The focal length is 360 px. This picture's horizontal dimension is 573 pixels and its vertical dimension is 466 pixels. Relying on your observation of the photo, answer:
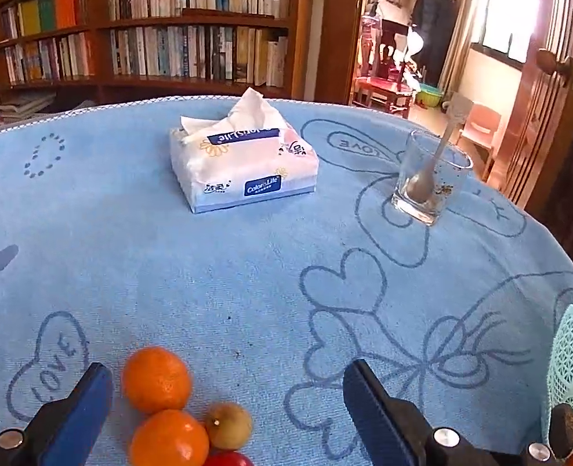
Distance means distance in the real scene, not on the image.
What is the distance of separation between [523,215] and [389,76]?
2828mm

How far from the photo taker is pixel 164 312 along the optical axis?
0.223m

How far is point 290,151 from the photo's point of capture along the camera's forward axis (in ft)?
1.079

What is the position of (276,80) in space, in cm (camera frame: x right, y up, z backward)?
(-1.8, 52.6, -116.1)

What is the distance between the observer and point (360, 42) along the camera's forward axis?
1.242 metres

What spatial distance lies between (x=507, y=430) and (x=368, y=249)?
18.6 cm

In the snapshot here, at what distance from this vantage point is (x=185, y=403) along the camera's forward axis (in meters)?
0.166

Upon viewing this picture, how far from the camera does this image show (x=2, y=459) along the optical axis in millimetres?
47

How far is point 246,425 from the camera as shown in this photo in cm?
15.8

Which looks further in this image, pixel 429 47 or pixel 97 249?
pixel 429 47

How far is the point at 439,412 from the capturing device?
7.67 inches

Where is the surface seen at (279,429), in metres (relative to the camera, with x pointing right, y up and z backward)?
(-0.001, -0.108, -0.177)

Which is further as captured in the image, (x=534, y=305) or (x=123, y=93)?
(x=123, y=93)

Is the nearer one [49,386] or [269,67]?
[49,386]

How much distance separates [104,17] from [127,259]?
1401 millimetres

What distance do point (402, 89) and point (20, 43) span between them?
267.7cm

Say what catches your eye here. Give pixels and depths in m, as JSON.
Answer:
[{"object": "tissue pack", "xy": [243, 166], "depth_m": 0.303}, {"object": "spoon", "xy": [429, 184], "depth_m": 0.332}, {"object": "small yellow-brown fruit", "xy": [227, 426], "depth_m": 0.154}]

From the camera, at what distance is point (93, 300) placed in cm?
21.9
